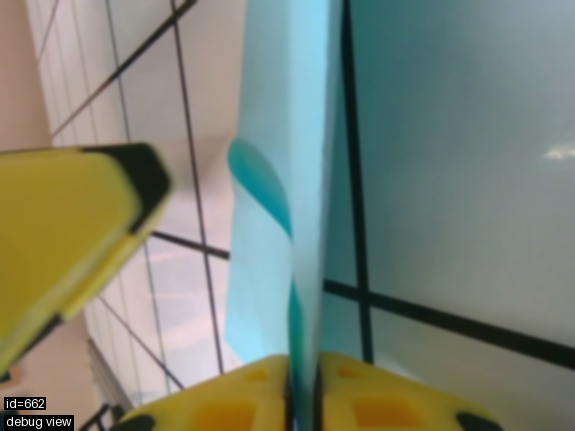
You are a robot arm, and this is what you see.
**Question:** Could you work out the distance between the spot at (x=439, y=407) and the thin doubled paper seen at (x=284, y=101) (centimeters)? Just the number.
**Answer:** 9

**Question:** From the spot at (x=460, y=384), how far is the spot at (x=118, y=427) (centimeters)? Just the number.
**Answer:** 7

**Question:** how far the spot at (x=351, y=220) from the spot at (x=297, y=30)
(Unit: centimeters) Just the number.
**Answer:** 5

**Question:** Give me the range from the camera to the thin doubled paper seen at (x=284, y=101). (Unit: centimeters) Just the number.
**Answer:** 12

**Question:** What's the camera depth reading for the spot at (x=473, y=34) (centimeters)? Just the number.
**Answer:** 7

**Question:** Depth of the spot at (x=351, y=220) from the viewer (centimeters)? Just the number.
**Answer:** 10

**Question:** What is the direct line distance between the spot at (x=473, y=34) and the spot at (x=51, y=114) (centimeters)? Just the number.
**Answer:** 59

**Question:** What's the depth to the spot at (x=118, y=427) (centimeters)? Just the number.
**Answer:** 6

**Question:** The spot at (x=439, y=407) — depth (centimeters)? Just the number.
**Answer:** 6

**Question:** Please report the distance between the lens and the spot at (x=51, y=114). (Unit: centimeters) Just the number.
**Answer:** 54

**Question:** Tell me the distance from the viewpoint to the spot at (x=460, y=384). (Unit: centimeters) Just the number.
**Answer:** 8

